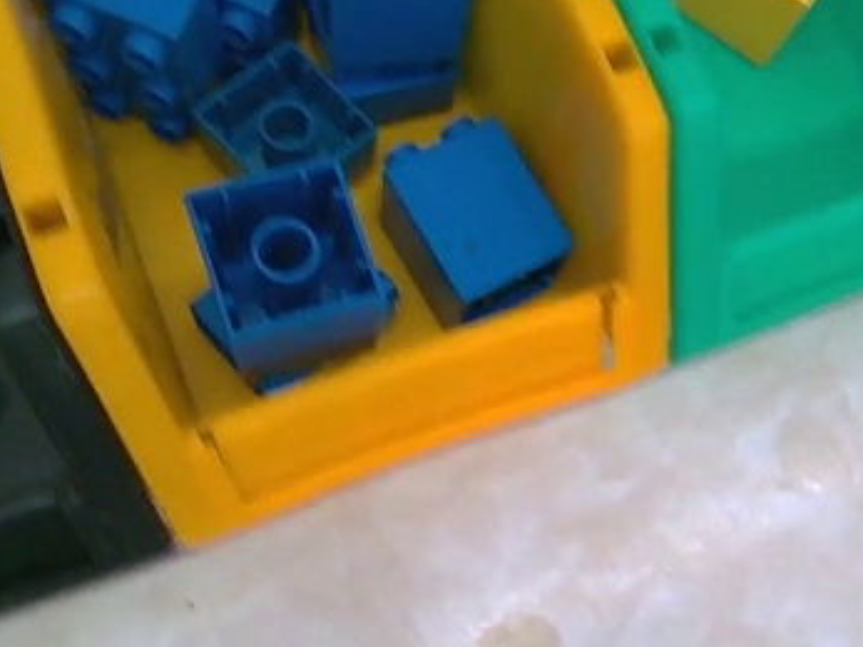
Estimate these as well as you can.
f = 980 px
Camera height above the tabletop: 253 millimetres.
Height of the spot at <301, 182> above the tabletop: 61 millimetres.
